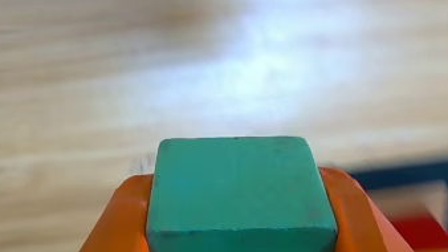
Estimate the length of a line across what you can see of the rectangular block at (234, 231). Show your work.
Actual size ≈ 4.0 cm
Edges: (147, 233), (335, 230)
Apparent size = √((335 - 147)² + (233 - 230)²) = 188 px
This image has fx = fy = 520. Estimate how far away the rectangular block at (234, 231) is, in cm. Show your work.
Depth = focal length × actual size / apparent size = 520 × 4.0 / 188 = 11.1 cm
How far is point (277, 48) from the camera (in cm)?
23.8
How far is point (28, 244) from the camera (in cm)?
28.0
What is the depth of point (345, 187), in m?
0.122
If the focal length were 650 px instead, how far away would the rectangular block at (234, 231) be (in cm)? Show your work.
Depth = focal length × actual size / apparent size = 650 × 4.0 / 188 = 13.8 cm
